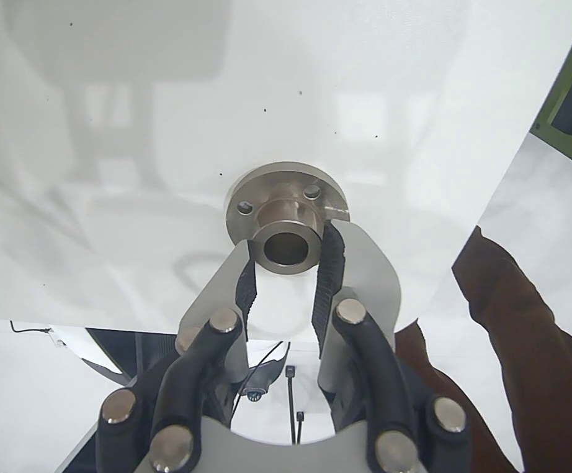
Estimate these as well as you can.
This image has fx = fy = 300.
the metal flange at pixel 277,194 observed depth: 11 centimetres
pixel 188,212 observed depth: 14 centimetres
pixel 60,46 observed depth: 10 centimetres
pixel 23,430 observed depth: 180 centimetres
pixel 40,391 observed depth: 155 centimetres
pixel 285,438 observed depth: 162 centimetres
